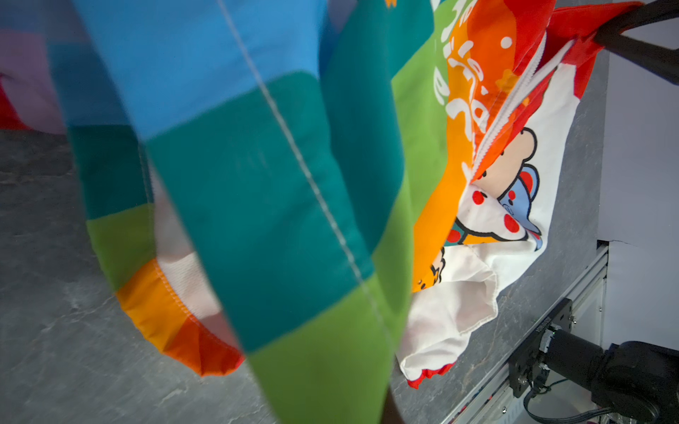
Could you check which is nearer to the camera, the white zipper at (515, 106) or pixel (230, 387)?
Pixel (230, 387) is closer to the camera.
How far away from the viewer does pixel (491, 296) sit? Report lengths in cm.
21.9 cm from the camera.
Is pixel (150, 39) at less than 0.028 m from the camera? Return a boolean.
false
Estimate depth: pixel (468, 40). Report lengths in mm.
Close to 166 mm.
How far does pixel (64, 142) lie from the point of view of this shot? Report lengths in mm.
It's about 109 mm away.
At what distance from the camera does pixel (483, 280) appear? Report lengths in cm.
About 21.8 cm from the camera.
